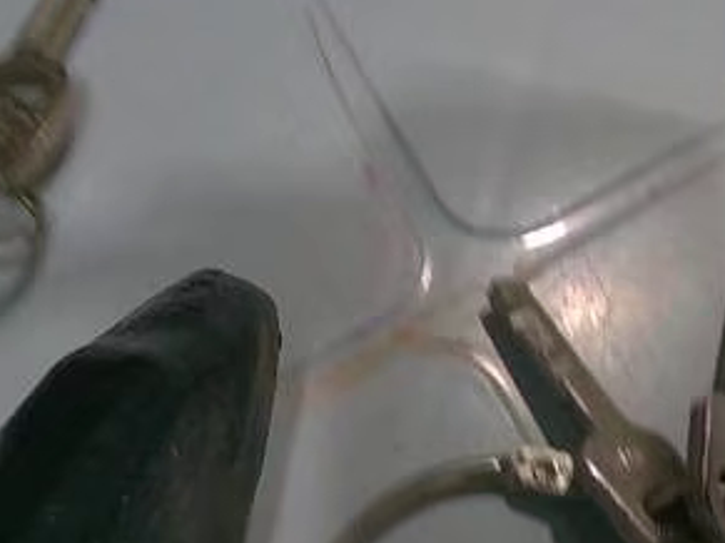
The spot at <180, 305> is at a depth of 9 centimeters.
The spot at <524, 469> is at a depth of 11 centimeters.
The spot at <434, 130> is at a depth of 14 centimeters.
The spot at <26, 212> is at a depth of 13 centimeters.
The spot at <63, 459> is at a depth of 7 centimeters.
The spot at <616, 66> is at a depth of 14 centimeters.
